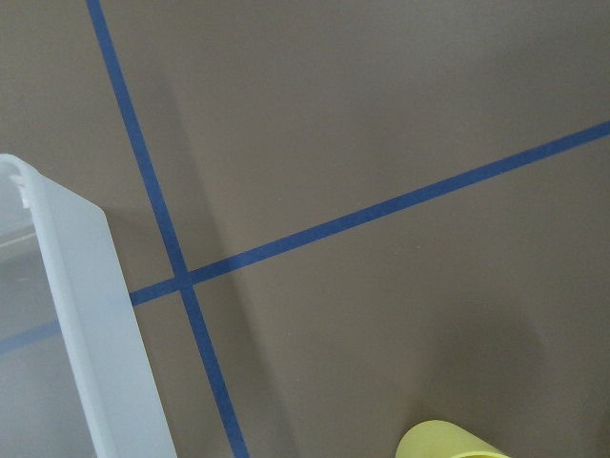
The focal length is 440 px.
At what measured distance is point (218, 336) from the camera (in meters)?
0.315

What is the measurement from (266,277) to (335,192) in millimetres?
80

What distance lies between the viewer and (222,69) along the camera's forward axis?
339mm

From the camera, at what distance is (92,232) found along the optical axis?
29.0 centimetres

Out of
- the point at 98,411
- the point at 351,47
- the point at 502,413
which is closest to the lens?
the point at 98,411

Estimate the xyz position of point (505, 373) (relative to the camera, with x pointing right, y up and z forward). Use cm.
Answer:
(13.9, -9.9, 30.9)

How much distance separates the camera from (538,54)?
335mm

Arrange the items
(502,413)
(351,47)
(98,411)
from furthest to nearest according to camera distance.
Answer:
(351,47), (502,413), (98,411)

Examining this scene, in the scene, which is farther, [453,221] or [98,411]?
[453,221]

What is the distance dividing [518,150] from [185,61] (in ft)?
0.851

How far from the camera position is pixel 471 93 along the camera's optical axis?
0.332 m

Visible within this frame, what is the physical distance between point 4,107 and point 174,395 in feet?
0.833

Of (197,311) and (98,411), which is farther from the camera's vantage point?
(197,311)

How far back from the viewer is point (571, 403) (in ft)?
1.002

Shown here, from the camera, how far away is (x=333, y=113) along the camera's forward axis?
13.10 inches

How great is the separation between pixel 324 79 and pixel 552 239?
8.01 inches

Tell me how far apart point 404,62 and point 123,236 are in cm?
24.7

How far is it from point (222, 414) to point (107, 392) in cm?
9.7

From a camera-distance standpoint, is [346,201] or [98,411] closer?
[98,411]

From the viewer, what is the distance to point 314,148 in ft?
1.082

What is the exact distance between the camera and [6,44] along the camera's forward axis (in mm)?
345

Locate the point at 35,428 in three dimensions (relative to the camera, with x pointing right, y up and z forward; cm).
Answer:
(-18.9, -13.8, 30.9)

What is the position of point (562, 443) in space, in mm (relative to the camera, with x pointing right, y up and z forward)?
(177, -145, 302)
